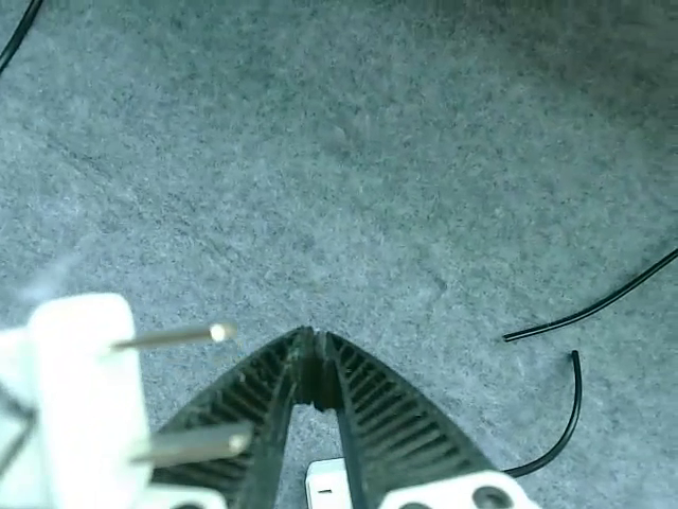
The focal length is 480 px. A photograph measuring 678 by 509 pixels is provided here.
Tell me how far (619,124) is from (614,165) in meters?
0.026

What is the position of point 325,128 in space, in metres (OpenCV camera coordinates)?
(-0.015, -0.076, 0.287)

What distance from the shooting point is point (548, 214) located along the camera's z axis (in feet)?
0.904

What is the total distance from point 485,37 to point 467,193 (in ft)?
0.324

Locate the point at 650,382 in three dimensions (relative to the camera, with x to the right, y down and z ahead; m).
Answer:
(0.163, 0.069, 0.259)

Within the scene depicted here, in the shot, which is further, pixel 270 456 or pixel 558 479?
pixel 558 479

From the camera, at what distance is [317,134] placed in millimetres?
287

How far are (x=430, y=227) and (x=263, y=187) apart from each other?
0.101m

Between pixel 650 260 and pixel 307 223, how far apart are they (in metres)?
0.195

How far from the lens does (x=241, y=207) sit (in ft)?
0.920

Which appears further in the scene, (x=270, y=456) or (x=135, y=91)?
(x=135, y=91)

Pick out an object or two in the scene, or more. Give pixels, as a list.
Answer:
- prongs (175, 337)
- white plug (79, 403)

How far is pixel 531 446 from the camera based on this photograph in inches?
10.06

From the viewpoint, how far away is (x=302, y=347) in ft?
0.405

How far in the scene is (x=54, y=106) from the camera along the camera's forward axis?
29.5cm

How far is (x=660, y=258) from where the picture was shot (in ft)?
0.885

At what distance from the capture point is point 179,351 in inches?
10.55
